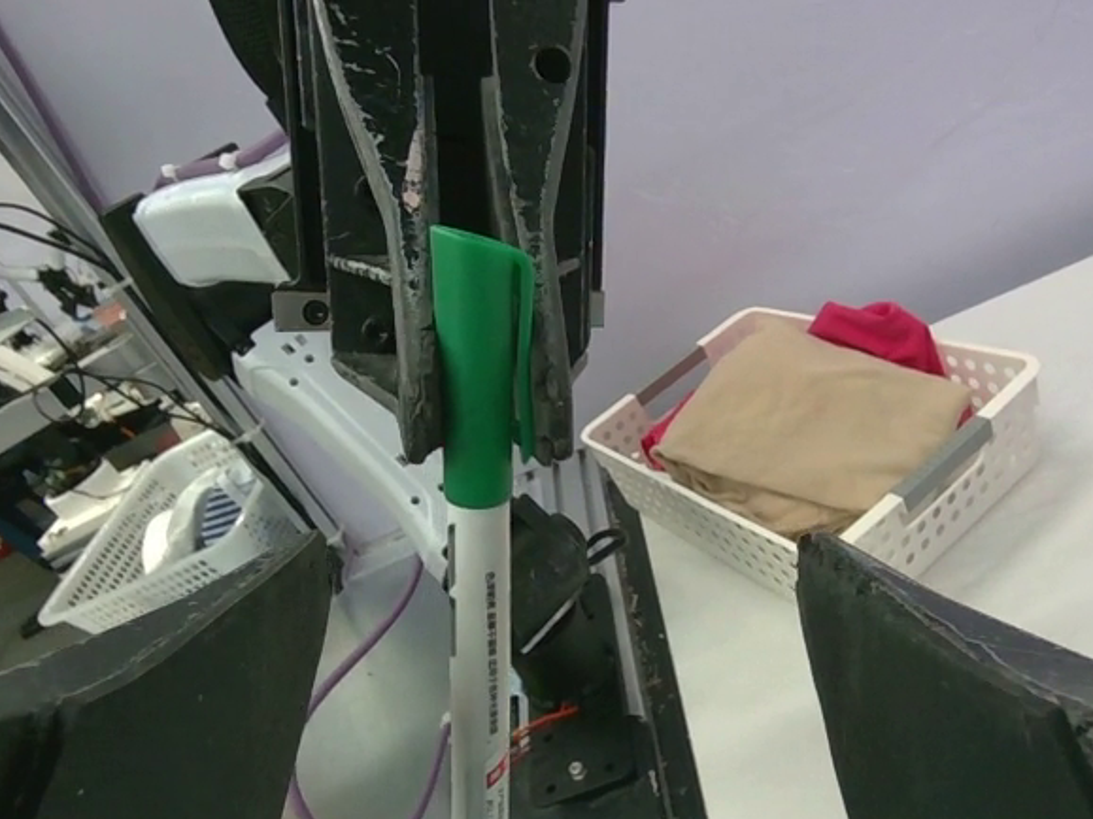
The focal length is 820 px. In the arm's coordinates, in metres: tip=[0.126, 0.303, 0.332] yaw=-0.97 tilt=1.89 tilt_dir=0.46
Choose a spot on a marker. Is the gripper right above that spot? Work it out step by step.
Marker: at (478, 474)
Spot straight below the gripper: (561, 547)
Offset right in the picture: about -0.001 m
Offset up in the picture: about -0.015 m (as if seen from straight overhead; perspective puts the point's pixel above the landing spot)
Picture right, in the arm's axes = (cos(yaw), sin(yaw)) = (cos(-0.97), sin(-0.97)) = (0.565, -0.825)
Picture up, in the arm's axes = (-sin(yaw), cos(yaw)) = (0.825, 0.565)
Move = offset right * picture right + offset up * picture up = -0.001 * (0.565, -0.825) + (-0.015) * (0.825, 0.565) = (-0.013, -0.008) m
Target = tip + move = (0.126, 0.303) + (-0.013, -0.008) = (0.113, 0.295) m
Distance to move = sqrt((-0.013)^2 + (-0.008)^2) = 0.015 m
Lined up (within 0.02 m)? 0.015 < 0.02, so yes
